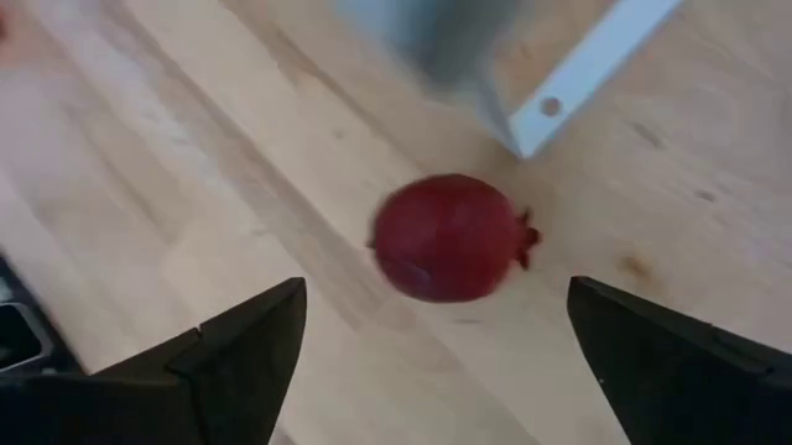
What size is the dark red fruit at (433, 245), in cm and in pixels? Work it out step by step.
Physical span ~ 4.4 cm
Edge pixels: (384, 271), (511, 207)
Span in the image = sqrt((511 - 384)**2 + (271 - 207)**2) = 142 px
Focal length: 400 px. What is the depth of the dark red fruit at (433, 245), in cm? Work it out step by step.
Distance = focal length * physical span / span in the image = 400 * 4.4 / 142 = 12.4 cm
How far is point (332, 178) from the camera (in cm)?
17.4
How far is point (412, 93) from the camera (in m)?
0.158
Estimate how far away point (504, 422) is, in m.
0.157
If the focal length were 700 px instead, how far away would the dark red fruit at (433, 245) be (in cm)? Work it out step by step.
Distance = focal length * physical span / span in the image = 700 * 4.4 / 142 = 21.7 cm
